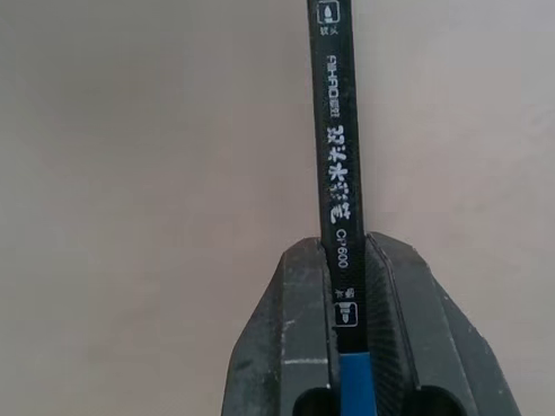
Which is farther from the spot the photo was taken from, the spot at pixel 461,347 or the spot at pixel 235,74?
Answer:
It's the spot at pixel 235,74.
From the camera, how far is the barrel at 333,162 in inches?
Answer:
3.7 inches from the camera.
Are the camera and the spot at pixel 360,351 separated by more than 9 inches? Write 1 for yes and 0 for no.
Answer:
0
